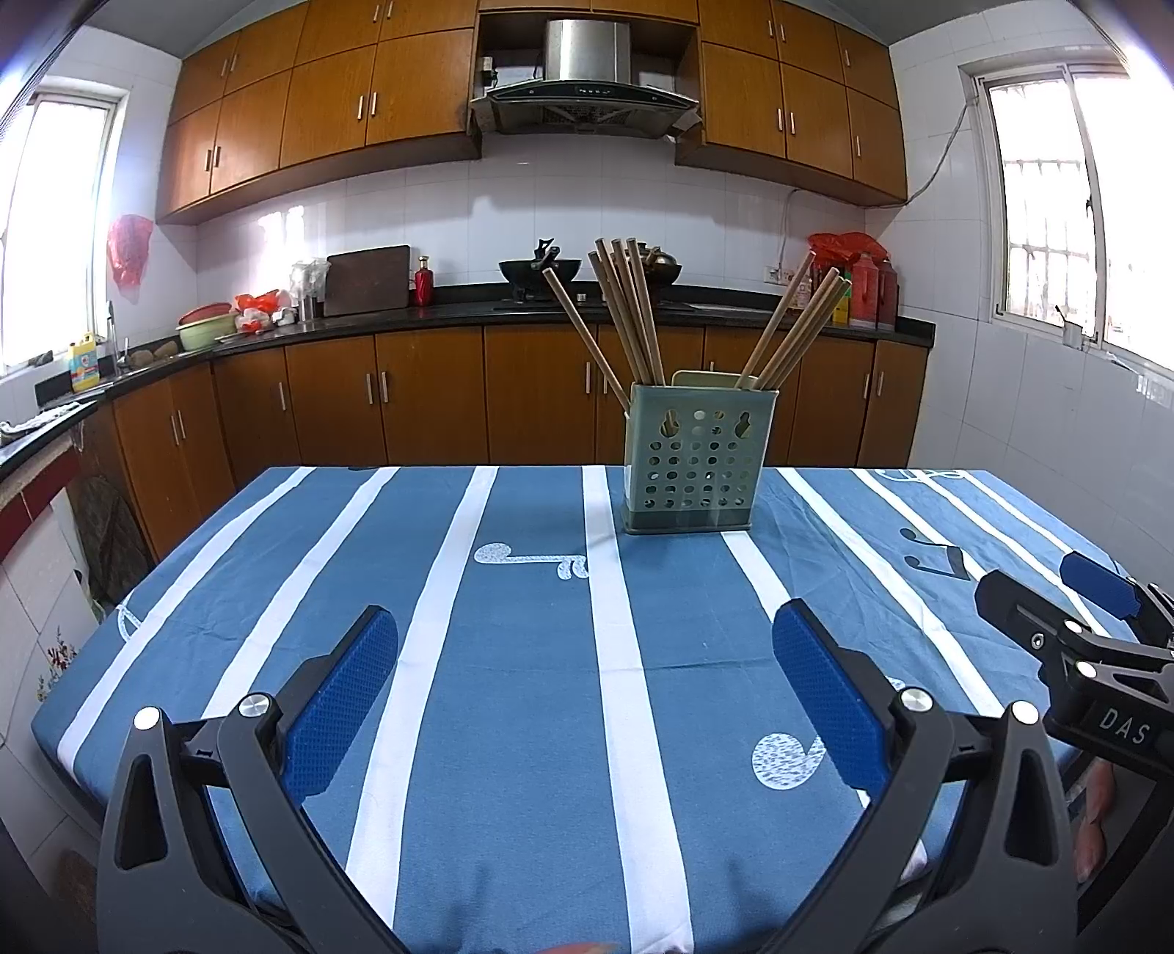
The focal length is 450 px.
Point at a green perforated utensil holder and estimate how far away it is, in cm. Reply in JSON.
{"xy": [695, 445], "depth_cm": 39.1}
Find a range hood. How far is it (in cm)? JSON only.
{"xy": [588, 91], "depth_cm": 118.8}
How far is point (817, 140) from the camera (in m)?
1.35
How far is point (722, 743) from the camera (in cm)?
21.2
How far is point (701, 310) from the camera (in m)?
1.58
